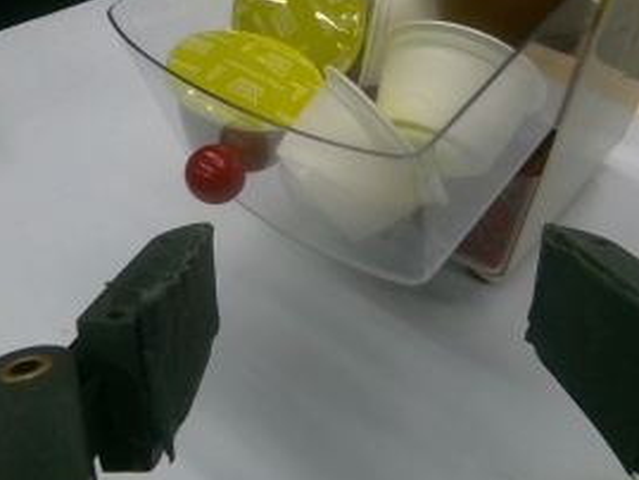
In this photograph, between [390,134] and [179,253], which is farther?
[390,134]

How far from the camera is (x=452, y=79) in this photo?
145mm

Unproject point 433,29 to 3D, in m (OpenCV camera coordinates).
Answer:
(0.033, -0.061, 0.148)

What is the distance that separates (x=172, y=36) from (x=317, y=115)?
77mm

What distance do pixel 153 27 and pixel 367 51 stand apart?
76 mm

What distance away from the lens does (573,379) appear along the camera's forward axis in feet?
0.28

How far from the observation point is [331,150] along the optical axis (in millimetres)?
130

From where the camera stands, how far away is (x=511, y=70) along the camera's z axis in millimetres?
136

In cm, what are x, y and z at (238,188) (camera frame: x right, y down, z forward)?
(-2.3, -1.5, 15.0)

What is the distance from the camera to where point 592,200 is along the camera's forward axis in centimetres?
30.9

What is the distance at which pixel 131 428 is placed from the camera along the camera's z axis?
0.234ft

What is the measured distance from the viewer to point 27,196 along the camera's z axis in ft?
1.03

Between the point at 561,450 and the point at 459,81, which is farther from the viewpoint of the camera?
the point at 561,450

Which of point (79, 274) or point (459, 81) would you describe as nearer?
point (459, 81)

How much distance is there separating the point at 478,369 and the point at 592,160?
0.13 m

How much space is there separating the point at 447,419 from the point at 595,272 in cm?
15.1

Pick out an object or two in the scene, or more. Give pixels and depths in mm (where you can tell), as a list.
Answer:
- clear drawer (359, 115)
- red ball (214, 174): 144 mm

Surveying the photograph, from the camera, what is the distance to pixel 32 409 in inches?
2.27
